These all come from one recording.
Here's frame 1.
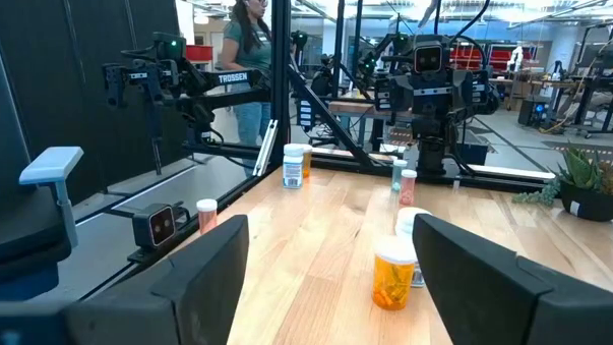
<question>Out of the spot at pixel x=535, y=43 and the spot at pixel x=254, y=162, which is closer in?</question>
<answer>spot at pixel x=254, y=162</answer>
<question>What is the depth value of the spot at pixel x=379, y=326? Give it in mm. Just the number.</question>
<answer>325</answer>
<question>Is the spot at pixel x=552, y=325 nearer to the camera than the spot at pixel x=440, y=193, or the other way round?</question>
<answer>spot at pixel x=552, y=325</answer>
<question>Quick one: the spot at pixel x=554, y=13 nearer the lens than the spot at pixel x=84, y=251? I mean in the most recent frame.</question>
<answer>nope</answer>
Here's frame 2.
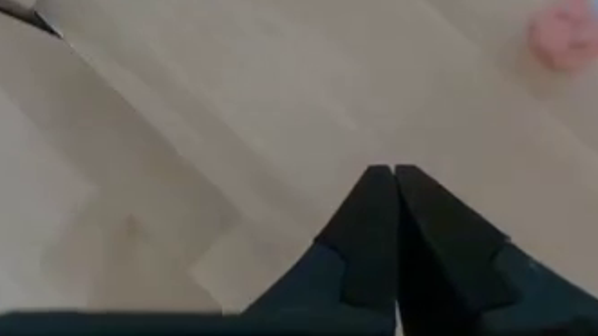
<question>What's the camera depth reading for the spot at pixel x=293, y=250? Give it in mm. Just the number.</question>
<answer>184</answer>
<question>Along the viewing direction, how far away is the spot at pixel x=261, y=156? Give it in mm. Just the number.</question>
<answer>185</answer>
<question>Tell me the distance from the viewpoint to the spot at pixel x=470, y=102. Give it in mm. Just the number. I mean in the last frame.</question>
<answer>178</answer>
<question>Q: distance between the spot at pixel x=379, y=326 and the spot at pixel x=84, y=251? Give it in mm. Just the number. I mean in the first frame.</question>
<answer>1963</answer>
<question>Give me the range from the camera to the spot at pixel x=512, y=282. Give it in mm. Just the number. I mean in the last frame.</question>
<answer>66</answer>
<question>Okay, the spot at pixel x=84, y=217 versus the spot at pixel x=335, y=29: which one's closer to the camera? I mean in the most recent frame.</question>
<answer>spot at pixel x=335, y=29</answer>
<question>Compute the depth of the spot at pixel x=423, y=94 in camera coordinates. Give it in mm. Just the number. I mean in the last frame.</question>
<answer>180</answer>
